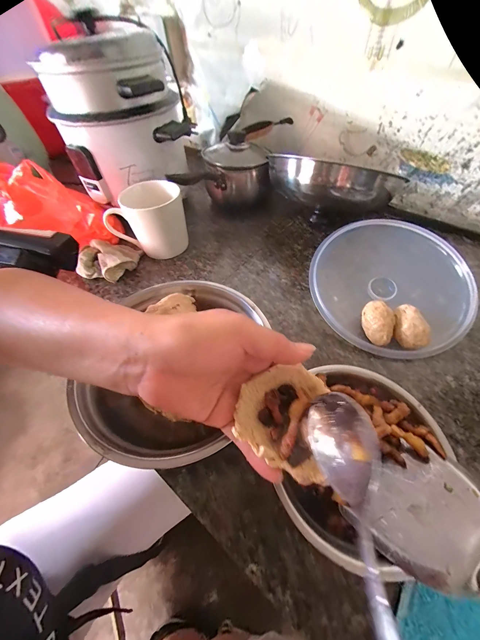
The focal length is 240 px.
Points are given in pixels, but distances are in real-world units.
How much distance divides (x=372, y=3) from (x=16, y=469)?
4.220 feet

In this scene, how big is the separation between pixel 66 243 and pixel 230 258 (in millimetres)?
251

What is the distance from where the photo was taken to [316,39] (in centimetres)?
40.6

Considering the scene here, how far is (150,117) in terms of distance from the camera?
0.386 meters

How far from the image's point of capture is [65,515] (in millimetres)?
360

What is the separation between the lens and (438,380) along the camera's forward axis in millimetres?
284

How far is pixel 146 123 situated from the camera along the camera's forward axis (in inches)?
15.26

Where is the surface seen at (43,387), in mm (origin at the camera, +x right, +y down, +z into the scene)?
(-787, 270, 971)

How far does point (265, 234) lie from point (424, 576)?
45.1 centimetres

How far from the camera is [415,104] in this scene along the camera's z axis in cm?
38.0

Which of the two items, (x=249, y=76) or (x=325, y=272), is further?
(x=249, y=76)

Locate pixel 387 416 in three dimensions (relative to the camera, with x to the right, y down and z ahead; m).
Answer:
(0.136, 0.089, 0.223)

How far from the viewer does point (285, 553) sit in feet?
0.653

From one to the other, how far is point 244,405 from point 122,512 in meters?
0.336

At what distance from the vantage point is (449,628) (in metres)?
0.169

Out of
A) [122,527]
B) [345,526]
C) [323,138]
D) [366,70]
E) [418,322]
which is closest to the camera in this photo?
[345,526]

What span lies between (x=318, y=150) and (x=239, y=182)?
0.195 m

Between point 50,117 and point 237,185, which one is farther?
point 237,185

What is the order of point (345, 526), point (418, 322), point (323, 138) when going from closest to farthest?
point (345, 526) → point (418, 322) → point (323, 138)

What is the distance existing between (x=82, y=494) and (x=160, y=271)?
1.229ft

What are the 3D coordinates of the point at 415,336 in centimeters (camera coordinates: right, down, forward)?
(20.9, 2.0, 28.8)

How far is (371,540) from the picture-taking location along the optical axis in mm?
173

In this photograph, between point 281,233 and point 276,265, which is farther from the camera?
point 281,233
